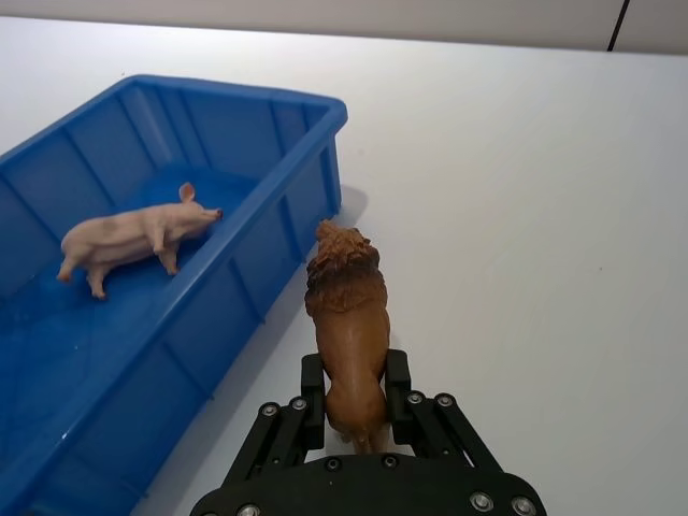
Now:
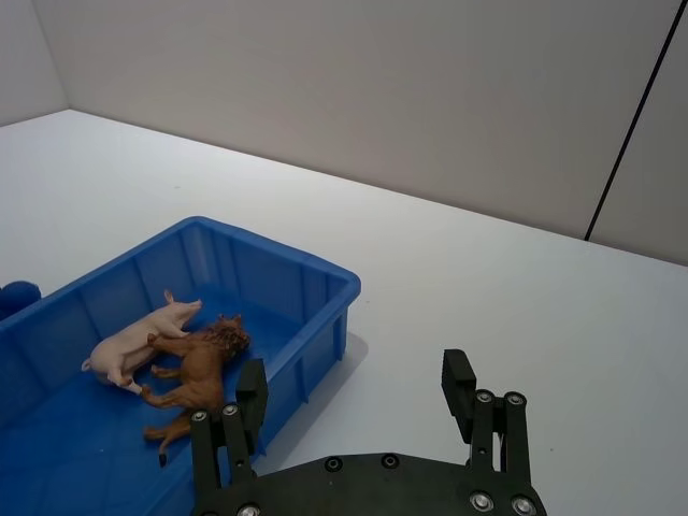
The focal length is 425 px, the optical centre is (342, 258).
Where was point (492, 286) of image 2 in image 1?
[505, 114]
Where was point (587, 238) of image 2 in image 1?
[611, 47]
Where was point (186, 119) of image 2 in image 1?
[120, 3]
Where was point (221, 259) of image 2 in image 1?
[178, 125]
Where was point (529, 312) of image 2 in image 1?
[552, 133]
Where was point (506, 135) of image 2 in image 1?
out of view
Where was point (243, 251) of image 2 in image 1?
[199, 105]
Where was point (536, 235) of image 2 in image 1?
[549, 56]
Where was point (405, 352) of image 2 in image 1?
[413, 195]
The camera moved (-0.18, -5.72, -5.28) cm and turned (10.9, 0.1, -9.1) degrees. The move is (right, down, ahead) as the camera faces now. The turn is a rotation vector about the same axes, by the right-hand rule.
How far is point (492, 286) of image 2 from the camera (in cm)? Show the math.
Match in image 1: (505, 114)
Lens distortion: small
With the camera's turn undone = (505, 114) rotated by (-10.9, -0.1, 9.1) degrees = (512, 225)
Shift in y = 225 - 286 = -61 px
Pixels from centre = 225 - 258 = -33 px
Depth = (focal length * move down - pixels from centre * move ahead) / shift = (425 * (-5.72) - (-33) * (-5.28)) / (-61) = (-2431 - 174.24) / (-61) = -2605.24 / (-61) = 42.7 cm
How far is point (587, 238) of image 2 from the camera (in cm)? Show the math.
Match in image 1: (611, 47)
Lens distortion: small
With the camera's turn undone = (611, 47) rotated by (-10.9, -0.1, 9.1) degrees = (615, 181)
Shift in y = 181 - 238 = -57 px
Pixels from centre = 181 - 258 = -77 px
Depth = (focal length * move down - pixels from centre * move ahead) / shift = (425 * (-5.72) - (-77) * (-5.28)) / (-57) = (-2431 - 406.56) / (-57) = -2837.56 / (-57) = 49.8 cm
